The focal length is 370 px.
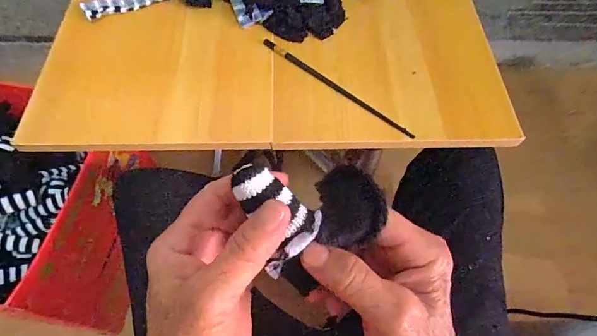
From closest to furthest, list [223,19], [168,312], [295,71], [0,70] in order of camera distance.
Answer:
[168,312]
[295,71]
[223,19]
[0,70]

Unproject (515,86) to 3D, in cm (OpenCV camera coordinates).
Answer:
(79.7, -29.8, 137.0)

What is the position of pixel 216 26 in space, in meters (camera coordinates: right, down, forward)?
(-0.117, -0.203, 0.535)

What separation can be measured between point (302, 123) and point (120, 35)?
0.288m

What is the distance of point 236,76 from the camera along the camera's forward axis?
48.7 cm

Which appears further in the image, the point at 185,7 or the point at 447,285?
the point at 185,7

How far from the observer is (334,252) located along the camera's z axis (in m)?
0.200

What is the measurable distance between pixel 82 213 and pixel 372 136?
441 mm

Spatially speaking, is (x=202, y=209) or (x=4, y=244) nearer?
(x=202, y=209)

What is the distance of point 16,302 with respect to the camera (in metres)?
0.499

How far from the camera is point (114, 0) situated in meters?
0.548

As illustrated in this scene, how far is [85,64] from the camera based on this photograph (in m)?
0.479

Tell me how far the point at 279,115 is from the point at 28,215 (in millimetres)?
439

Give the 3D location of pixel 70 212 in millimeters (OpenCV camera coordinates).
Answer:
(-337, 66, 551)

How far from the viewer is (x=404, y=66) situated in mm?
505

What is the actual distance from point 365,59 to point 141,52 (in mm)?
303

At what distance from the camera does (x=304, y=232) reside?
0.636ft

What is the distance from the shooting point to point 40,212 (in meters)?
0.588

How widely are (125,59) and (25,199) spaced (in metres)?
0.285

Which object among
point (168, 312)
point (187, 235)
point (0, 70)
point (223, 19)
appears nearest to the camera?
point (168, 312)

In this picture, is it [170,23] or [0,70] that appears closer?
[170,23]

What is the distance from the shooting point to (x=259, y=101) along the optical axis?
46.6 centimetres

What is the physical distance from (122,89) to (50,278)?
0.961ft
